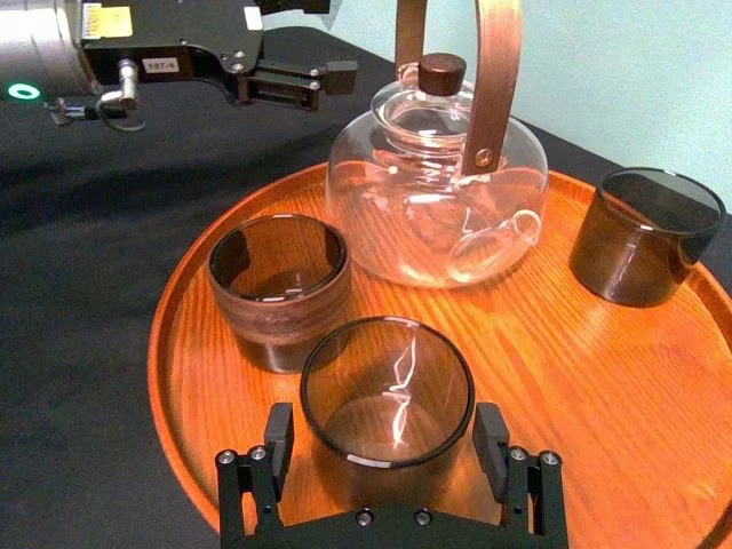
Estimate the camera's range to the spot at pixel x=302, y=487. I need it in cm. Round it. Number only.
20
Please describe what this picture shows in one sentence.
A robotic gripper is positioned around a dark translucent cup on a round wooden tray that also holds a clear teapot and two other cups, while another robotic arm is visible at the upper left.
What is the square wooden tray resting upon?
The tray is round rather than square, and it rests on a black surface.
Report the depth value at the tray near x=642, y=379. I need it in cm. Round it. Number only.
24
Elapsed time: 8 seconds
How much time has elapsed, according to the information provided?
The elapsed time is 8 seconds.
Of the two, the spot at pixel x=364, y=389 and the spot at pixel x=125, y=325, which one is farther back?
spot at pixel x=125, y=325
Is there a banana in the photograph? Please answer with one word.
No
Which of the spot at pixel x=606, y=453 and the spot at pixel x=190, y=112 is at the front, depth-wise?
spot at pixel x=606, y=453
